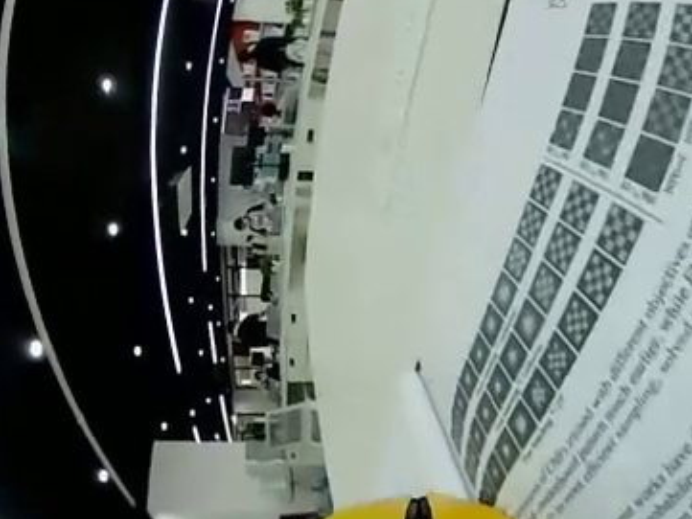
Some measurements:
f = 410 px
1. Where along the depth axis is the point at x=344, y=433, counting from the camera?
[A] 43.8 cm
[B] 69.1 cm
A
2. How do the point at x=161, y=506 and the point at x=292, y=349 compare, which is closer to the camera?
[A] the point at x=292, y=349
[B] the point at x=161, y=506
A
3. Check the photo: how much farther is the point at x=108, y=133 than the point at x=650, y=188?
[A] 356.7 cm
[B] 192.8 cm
A
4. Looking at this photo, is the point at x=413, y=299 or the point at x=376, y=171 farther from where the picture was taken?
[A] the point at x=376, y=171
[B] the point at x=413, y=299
A
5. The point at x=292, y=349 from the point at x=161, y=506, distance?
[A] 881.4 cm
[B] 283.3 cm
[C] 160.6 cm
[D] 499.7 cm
B
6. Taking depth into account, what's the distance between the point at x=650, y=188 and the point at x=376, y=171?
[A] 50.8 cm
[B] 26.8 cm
B
